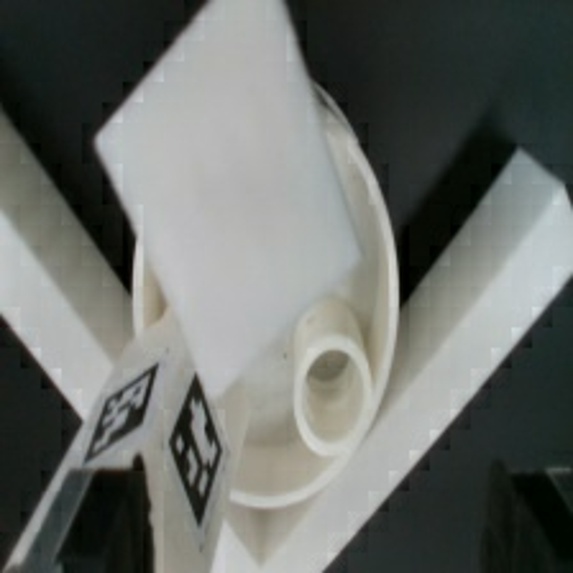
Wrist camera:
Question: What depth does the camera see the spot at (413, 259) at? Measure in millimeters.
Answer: 185mm

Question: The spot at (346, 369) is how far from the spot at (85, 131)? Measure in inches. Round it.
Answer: 5in

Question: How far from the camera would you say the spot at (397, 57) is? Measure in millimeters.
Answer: 165mm

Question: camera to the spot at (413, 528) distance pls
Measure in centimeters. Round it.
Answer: 22cm

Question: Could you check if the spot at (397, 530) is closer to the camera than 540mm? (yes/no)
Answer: yes

